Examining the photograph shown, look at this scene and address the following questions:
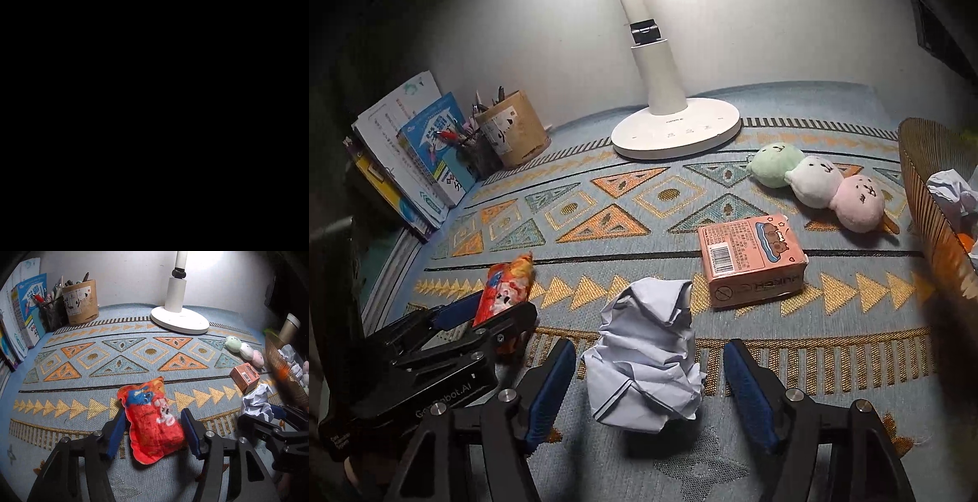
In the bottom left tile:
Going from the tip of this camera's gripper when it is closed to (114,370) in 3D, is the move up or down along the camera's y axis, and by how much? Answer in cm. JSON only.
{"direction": "up", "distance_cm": 4.8}

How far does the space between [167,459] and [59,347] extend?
0.282m

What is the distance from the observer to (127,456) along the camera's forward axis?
0.097 metres

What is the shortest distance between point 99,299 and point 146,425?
0.384 m

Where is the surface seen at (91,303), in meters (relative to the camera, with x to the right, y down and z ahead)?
(-0.161, -0.198, 0.231)

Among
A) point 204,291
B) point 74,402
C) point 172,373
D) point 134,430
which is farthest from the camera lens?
point 204,291

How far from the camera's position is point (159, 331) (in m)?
0.238

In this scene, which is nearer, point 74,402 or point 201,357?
point 74,402

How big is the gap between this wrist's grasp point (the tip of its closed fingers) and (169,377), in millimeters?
55

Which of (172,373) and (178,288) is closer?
(172,373)

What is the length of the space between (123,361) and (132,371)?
25 millimetres

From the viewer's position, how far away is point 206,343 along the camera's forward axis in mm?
228

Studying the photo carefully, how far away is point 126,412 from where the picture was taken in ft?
0.352

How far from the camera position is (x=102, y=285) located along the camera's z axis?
0.247m

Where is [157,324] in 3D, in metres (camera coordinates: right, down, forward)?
(0.010, -0.132, 0.260)

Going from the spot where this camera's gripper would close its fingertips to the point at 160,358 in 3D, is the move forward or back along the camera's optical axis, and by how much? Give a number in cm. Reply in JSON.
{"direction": "forward", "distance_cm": 5.5}

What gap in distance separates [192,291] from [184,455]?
43.2cm

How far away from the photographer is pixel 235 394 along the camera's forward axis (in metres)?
0.151

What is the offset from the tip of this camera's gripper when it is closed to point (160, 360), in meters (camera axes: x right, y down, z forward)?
(0.011, -0.064, 0.052)

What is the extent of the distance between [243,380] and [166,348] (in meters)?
0.144

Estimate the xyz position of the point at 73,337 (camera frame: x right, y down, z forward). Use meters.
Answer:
(-0.186, -0.099, 0.218)

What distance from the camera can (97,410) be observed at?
125mm

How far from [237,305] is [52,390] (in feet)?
2.062

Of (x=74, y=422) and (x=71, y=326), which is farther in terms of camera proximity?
(x=71, y=326)

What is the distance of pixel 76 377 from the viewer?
15.0 centimetres

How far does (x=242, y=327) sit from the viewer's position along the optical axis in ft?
1.139

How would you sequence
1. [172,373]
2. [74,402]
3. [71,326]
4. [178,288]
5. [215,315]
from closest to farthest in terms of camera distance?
[74,402] < [172,373] < [178,288] < [71,326] < [215,315]
